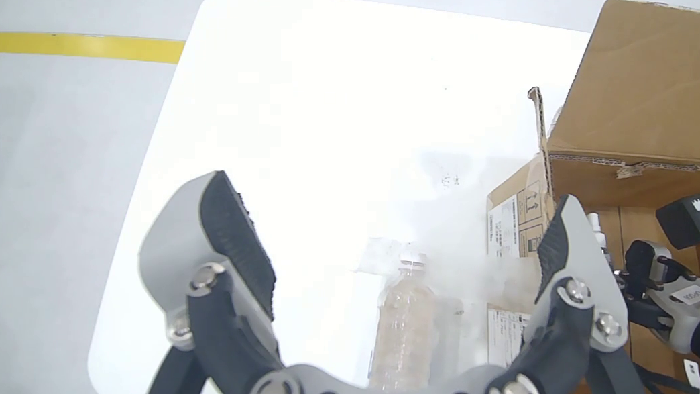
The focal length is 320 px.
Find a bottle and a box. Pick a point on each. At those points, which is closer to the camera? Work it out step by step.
Bottle: at (405, 342), depth ≈ 34.2 cm
Box: at (679, 104), depth ≈ 24.5 cm
Compare the depths: 24.5 < 34.2
Closer: box
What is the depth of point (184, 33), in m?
1.174
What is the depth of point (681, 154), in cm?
27.7
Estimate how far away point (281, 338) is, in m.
0.368
